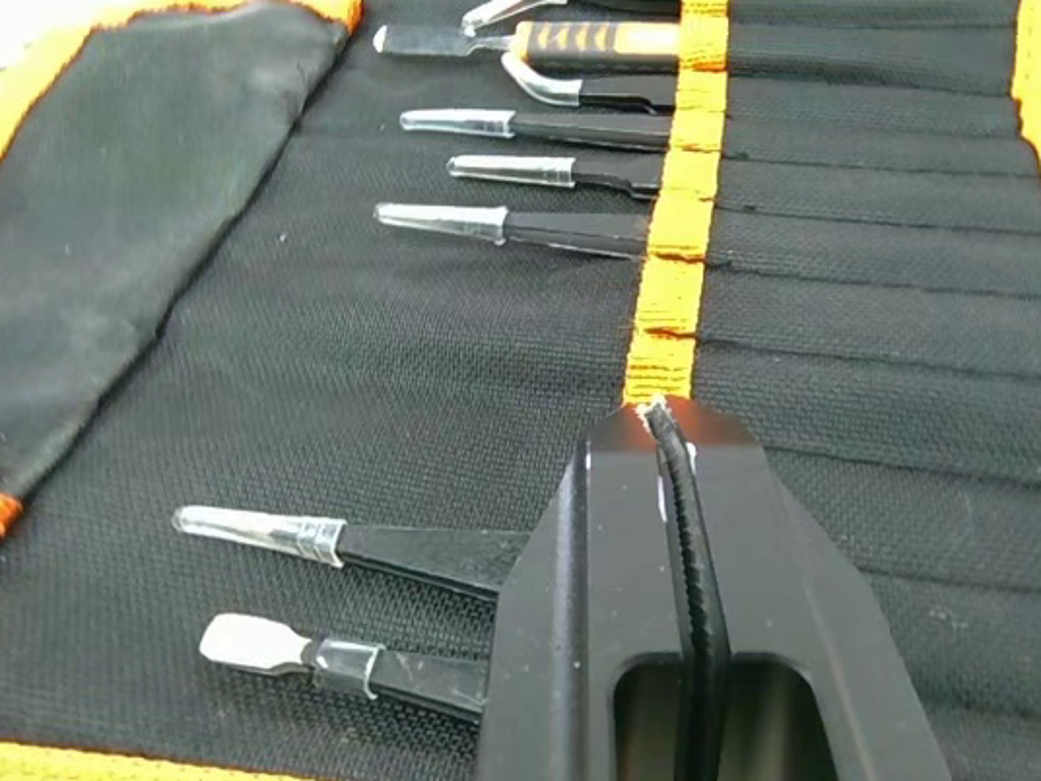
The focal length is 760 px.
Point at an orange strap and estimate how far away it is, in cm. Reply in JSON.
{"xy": [671, 284], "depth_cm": 13.2}
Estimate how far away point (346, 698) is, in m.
0.096
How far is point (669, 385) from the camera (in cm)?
11.9
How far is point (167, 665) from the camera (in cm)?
9.9
